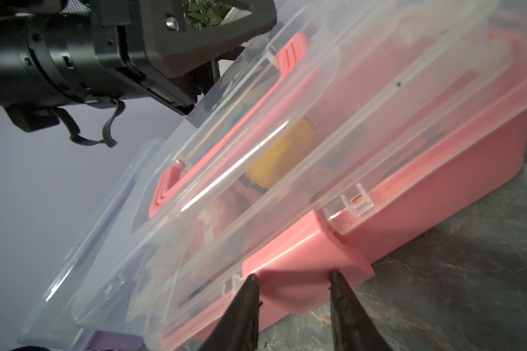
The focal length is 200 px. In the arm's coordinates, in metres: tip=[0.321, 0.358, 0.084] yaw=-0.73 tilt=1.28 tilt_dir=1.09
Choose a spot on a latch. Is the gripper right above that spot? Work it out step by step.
Latch: pixel (300, 245)
Going straight down, the gripper lands at: (293, 287)
Offset right in the picture ≈ 0.015 m
Offset up in the picture ≈ 0.011 m
Picture right, in the arm's axes = (cos(yaw), sin(yaw)) = (cos(-0.73), sin(-0.73)) = (0.745, -0.667)
Picture up, in the arm's axes = (-sin(yaw), cos(yaw)) = (0.667, 0.745)
Move = offset right × picture right + offset up × picture up = 0.015 × (0.745, -0.667) + 0.011 × (0.667, 0.745) = (0.019, -0.002) m
Goal = tip + move = (0.321, 0.358) + (0.019, -0.002) = (0.340, 0.356) m
Distance to move = √(0.019² + (-0.002)²) = 0.019 m
Lined up (within 0.02 m)? 0.019 < 0.02, so yes
